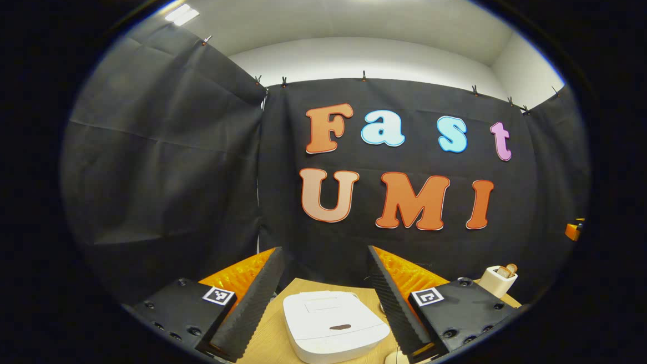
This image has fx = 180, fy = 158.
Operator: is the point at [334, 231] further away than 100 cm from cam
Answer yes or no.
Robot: no
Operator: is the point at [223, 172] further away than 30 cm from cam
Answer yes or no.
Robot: yes
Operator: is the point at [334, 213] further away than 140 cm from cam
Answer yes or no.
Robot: no
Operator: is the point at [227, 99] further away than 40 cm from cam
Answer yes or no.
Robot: yes
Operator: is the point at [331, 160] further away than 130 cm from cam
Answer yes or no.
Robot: no
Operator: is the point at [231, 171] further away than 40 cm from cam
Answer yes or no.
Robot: yes
